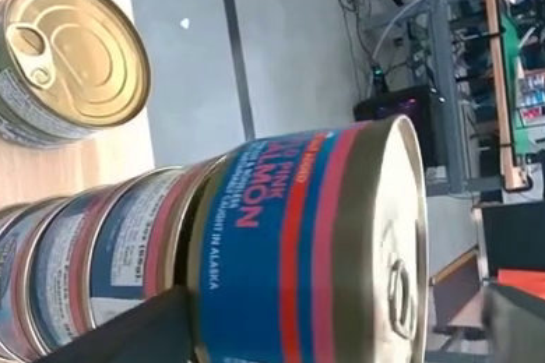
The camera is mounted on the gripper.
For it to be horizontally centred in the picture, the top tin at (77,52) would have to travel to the right.
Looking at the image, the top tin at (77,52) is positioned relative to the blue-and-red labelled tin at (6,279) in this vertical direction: up.
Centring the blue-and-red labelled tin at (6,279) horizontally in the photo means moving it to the right.
